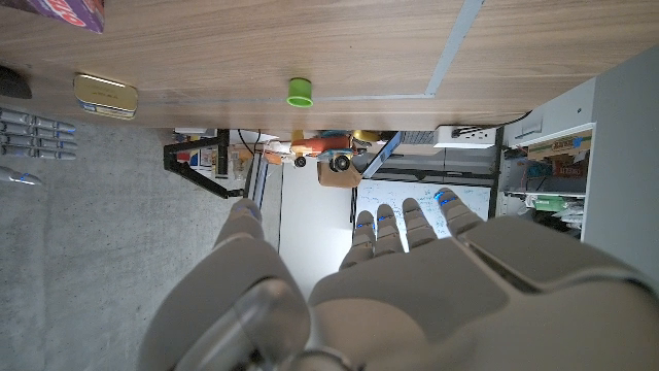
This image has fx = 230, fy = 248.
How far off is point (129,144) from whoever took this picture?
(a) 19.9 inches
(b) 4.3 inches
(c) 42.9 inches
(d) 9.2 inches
(c)
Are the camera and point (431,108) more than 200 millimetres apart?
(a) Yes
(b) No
(a)
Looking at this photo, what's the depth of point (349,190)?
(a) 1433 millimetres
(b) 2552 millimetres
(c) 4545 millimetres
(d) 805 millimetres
(b)
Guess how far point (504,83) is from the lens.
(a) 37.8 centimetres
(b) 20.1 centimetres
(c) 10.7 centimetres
(a)
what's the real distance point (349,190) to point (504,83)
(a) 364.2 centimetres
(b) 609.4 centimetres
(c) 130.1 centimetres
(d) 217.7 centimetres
(d)
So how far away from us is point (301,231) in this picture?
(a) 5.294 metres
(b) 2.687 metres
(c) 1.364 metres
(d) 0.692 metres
(b)
